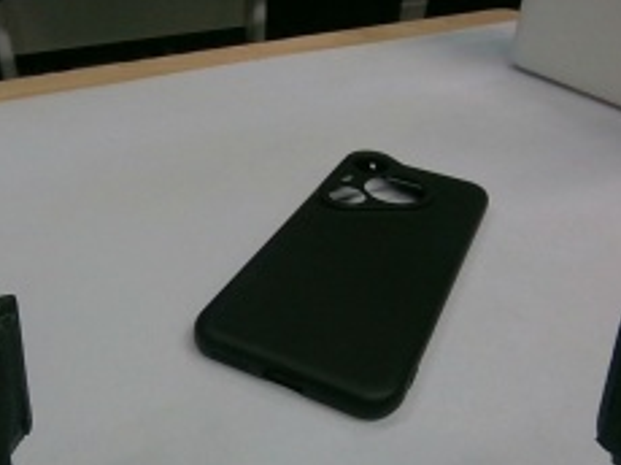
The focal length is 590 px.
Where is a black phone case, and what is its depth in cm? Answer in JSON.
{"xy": [319, 320], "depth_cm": 20.8}
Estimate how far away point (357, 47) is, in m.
0.489
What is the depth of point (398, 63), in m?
0.458
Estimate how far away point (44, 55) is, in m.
1.590
